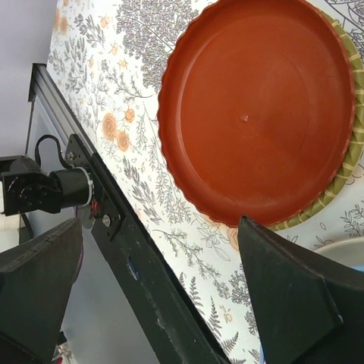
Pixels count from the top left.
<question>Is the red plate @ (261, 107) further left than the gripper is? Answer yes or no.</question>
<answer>no</answer>
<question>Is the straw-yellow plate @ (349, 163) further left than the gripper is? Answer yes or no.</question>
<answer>no</answer>
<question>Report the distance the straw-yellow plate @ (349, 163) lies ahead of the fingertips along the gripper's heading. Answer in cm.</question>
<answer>about 5 cm</answer>
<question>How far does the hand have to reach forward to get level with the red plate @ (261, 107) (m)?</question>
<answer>about 0.11 m</answer>
